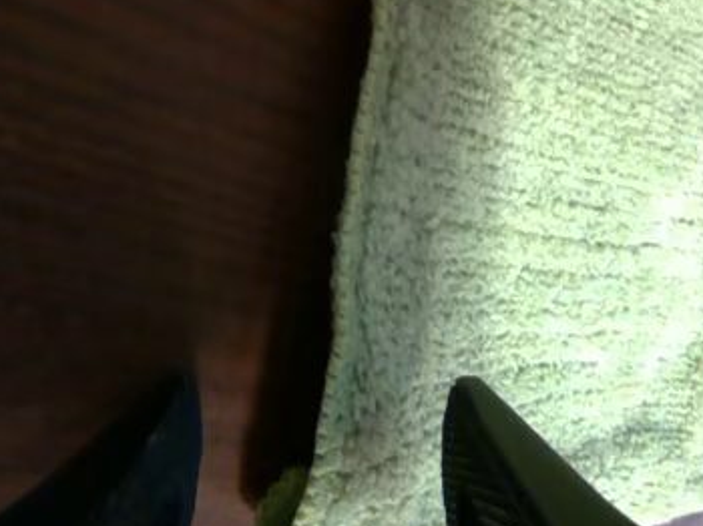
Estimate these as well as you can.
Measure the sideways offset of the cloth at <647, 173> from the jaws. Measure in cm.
7.4cm right
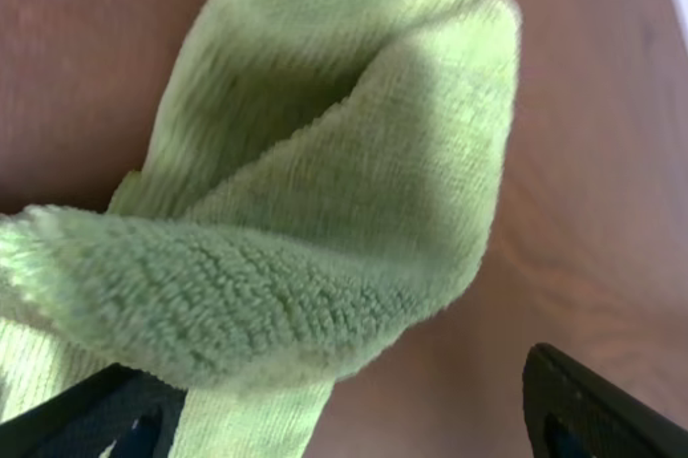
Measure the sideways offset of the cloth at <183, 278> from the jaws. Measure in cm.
3.2cm left
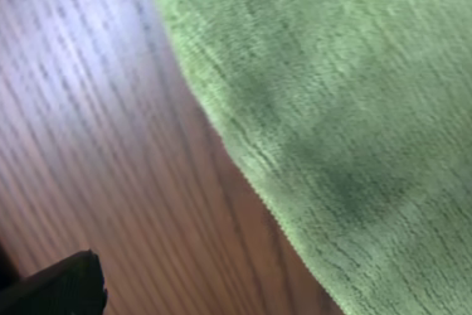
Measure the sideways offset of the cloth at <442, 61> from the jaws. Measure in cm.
5.6cm right
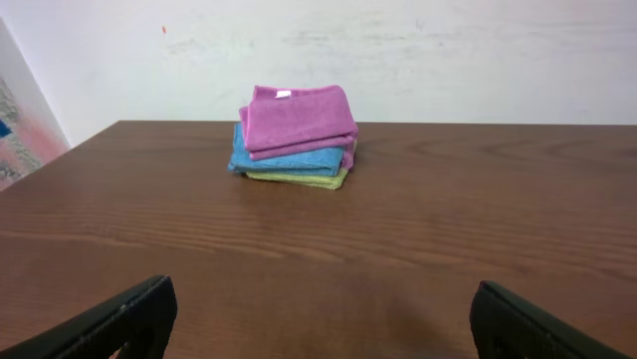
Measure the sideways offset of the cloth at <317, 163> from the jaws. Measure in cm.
0.5cm left
